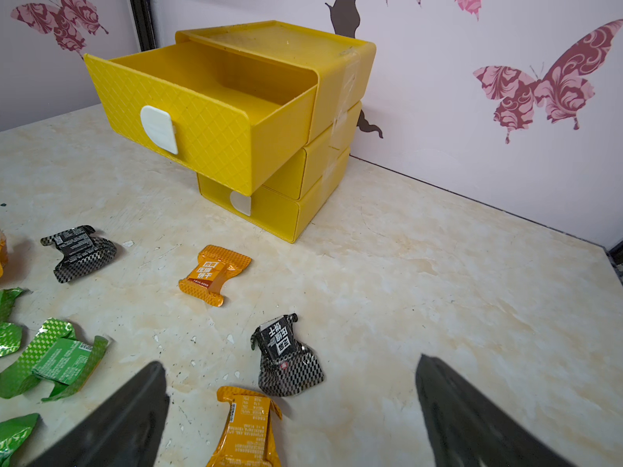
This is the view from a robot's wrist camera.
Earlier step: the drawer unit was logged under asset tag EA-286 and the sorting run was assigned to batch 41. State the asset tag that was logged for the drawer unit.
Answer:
The drawer unit was logged under asset tag EA-286.
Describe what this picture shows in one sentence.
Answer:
A small yellow drawer unit with its top drawer pulled open stands on a pale marbled surface, with black, orange and green wrapped packets scattered in front of it.
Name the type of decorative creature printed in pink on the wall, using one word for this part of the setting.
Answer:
Butterfly
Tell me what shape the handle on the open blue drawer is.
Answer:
The drawer is yellow; its white handle is rounded.
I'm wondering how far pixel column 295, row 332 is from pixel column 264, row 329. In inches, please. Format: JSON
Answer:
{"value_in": 1.7}
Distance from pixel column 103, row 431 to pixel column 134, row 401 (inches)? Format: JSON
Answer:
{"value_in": 0.5}
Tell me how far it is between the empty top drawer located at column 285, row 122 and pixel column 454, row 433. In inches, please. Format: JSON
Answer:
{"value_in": 8.3}
